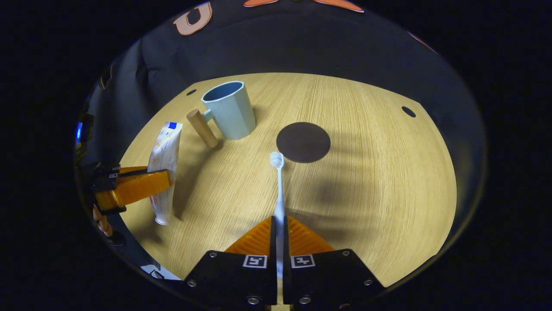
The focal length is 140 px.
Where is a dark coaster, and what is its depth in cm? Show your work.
Location: (302, 138)
Edge pixels: (276, 142), (330, 142)
Apparent size = 330 - 276 = 54 px
Physical size ~ 8.9 cm
Distance = focal length * physical size / apparent size = 140 * 8.9 / 54 = 23.1 cm
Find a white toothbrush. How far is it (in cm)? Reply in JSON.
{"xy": [277, 157], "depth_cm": 19.2}
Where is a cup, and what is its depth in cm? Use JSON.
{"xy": [225, 99], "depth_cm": 17.8}
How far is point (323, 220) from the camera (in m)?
0.162
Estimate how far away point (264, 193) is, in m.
0.192
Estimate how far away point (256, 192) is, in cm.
19.5
